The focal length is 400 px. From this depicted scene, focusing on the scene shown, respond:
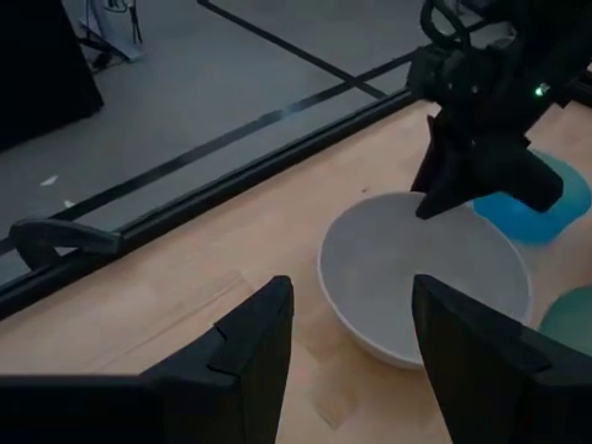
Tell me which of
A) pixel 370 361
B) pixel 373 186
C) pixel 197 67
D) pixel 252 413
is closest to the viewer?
pixel 252 413

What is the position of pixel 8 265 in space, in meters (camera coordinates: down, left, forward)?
(0.143, 0.936, 1.343)

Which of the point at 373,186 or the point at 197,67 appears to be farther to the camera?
the point at 197,67

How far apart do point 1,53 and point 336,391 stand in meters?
1.852

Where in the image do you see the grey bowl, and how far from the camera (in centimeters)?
[380, 265], 38.1 centimeters

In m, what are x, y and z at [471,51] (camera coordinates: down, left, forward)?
(-0.122, -0.126, 0.279)

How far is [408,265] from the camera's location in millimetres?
385

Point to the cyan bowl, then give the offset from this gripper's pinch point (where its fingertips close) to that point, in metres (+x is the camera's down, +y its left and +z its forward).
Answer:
(538, 225), offset (-0.017, -0.243, 0.302)

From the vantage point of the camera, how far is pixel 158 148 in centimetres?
176.6

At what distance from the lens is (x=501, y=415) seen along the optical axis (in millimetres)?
63

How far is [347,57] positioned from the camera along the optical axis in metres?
2.339

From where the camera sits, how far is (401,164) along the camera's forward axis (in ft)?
1.661

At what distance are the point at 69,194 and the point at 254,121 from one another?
83.4cm

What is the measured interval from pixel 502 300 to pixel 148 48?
2.586 metres

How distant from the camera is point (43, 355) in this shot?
1.128 ft

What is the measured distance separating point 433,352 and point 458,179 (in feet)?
0.862

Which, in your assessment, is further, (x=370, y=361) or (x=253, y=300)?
(x=370, y=361)

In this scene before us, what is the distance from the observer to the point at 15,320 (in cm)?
36.7

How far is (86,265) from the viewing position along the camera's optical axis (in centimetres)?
39.6
